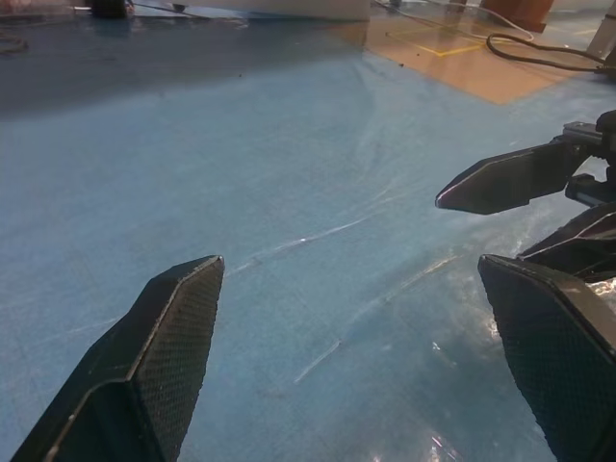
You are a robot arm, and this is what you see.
the point at (436, 252) distance from viewpoint: 23.7 cm.
more distant: the point at (583, 199) or the point at (100, 193): The point at (100, 193).
distance camera to the point at (590, 71): 61.0 cm.
the point at (9, 249) vs the point at (327, 95) closest: The point at (9, 249).
the point at (585, 317) camera depth: 6.6 cm.
